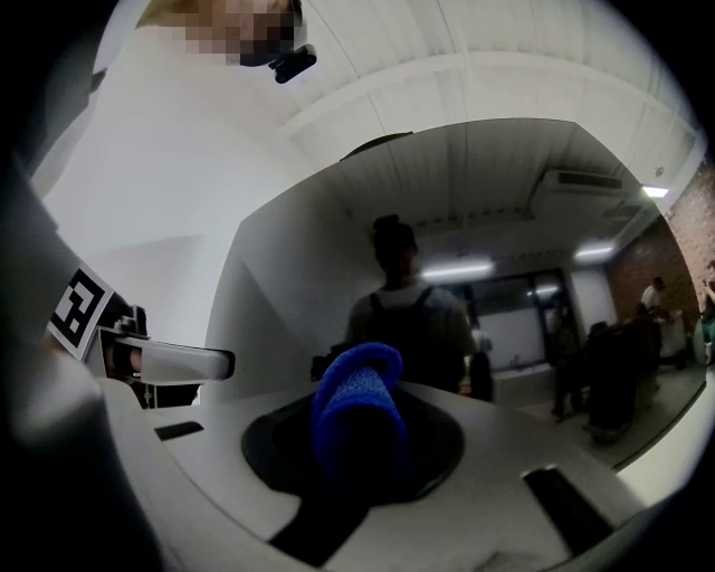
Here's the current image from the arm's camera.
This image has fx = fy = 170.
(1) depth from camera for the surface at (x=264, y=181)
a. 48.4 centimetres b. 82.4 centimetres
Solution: b. 82.4 centimetres
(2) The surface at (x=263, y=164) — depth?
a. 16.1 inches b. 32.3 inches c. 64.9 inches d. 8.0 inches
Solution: b. 32.3 inches
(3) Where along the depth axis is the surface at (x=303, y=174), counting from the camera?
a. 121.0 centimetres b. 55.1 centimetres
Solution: a. 121.0 centimetres
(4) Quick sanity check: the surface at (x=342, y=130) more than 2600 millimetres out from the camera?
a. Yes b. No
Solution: b. No
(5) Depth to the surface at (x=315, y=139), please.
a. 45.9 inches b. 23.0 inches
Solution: a. 45.9 inches
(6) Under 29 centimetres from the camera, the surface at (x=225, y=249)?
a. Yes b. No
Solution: b. No
